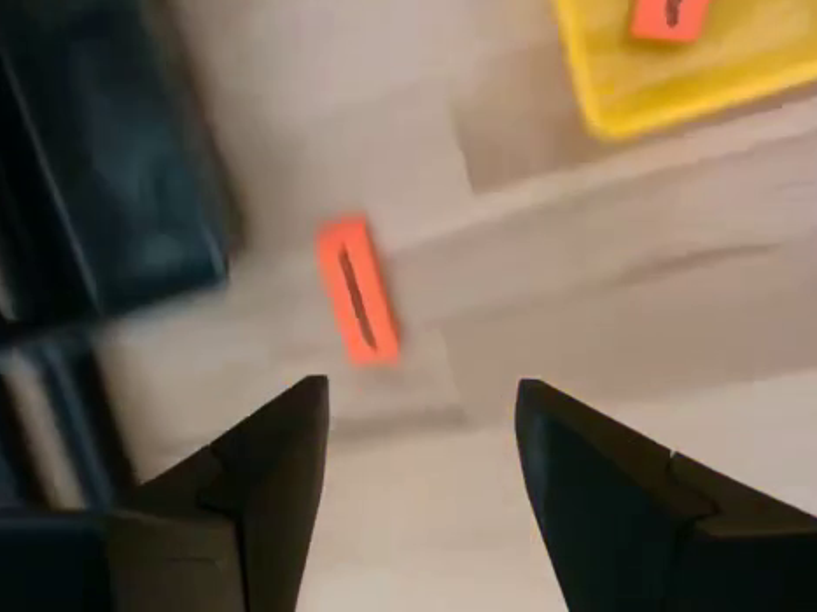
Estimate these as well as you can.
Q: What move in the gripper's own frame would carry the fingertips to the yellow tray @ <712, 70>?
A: Right by 0.110 meters, up by 0.065 meters, forward by 0.116 meters
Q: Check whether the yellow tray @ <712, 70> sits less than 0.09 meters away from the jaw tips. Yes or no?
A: No
